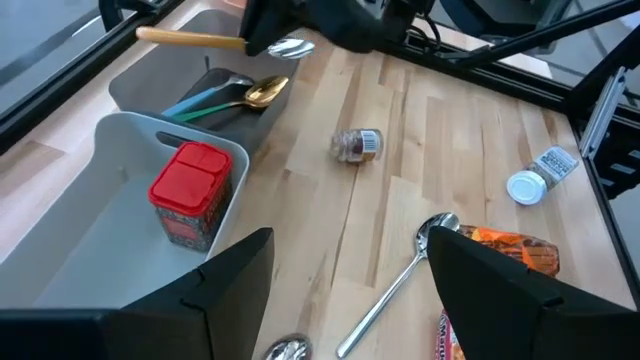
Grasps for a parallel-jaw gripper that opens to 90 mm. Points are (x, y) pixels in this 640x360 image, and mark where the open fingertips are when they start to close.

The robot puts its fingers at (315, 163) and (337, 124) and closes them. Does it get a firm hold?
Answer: No

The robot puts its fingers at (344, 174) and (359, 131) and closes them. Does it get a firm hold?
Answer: Yes

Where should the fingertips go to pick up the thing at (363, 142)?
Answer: [[324, 149], [385, 155]]

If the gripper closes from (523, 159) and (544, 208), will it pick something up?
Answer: Yes

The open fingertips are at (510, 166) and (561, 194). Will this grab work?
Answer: Yes

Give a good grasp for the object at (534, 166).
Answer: [[518, 164], [553, 196]]

